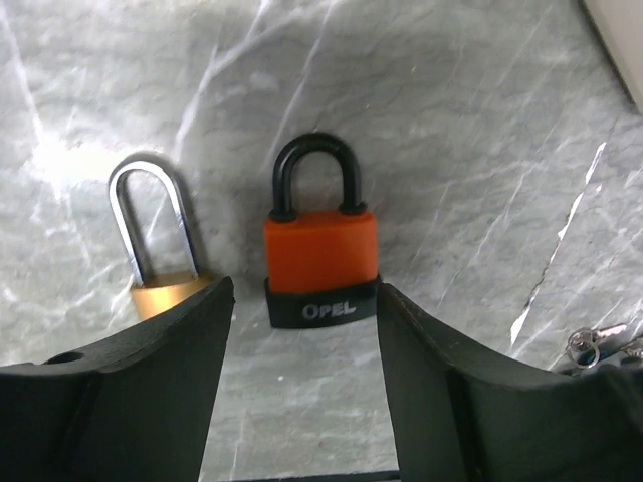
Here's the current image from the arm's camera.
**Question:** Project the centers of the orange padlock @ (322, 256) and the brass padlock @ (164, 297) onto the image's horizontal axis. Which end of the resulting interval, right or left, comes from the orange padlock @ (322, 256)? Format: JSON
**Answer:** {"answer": "right"}

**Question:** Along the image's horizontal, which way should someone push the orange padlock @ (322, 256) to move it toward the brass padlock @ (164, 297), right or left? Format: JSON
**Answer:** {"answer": "left"}

